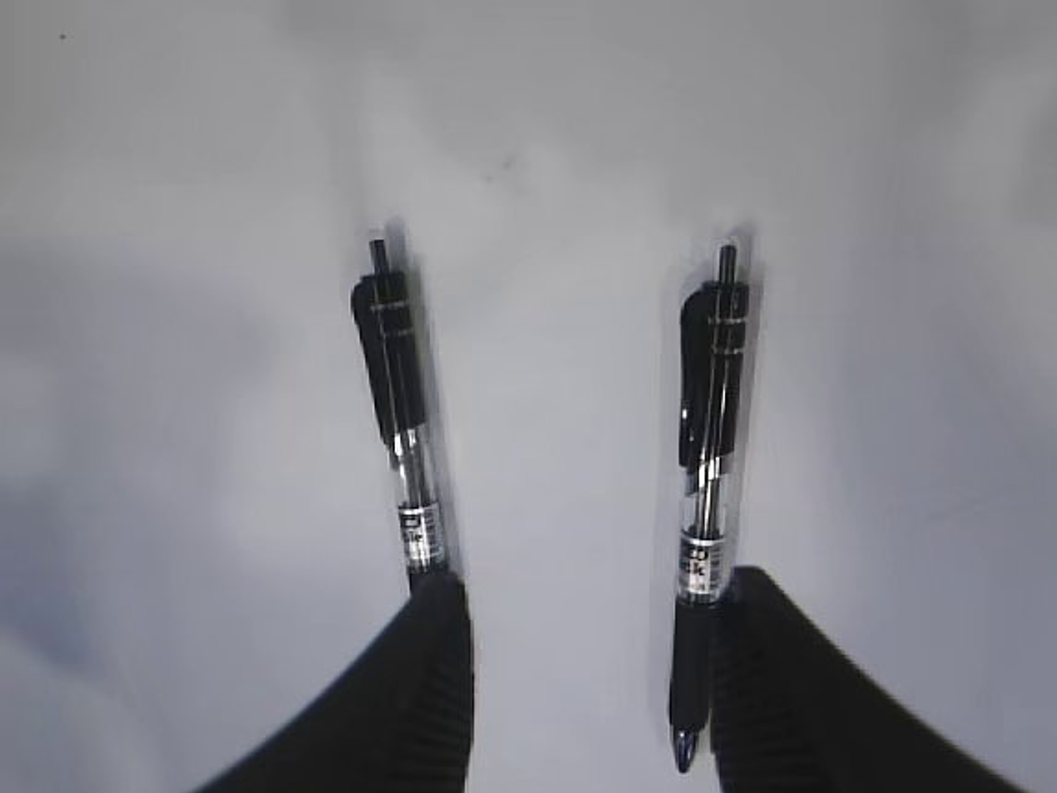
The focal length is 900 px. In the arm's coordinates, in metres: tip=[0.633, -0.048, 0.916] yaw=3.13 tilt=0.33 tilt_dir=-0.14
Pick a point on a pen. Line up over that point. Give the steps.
Pen: pixel (711, 314)
Where the gripper would land: (722, 352)
Offset right in the image ≈ -0.003 m
Offset up in the image ≈ 0.009 m
Image right, in the arm's axes = (cos(yaw), sin(yaw)) = (cos(3.13), sin(3.13)) = (-1.000, 0.012)
Image up, in the arm's axes = (-sin(yaw), cos(yaw)) = (-0.012, -1.000)
Move = offset right × image right + offset up × image up = -0.003 × (-1.000, 0.012) + 0.009 × (-0.012, -1.000) = (0.003, -0.009) m
Goal = tip + move = (0.633, -0.048) + (0.003, -0.009) = (0.636, -0.057) m
Distance to move = √(0.003² + (-0.009)²) = 0.009 m
Lined up to begin with (within 0.02 m)? 0.009 < 0.02, so yes
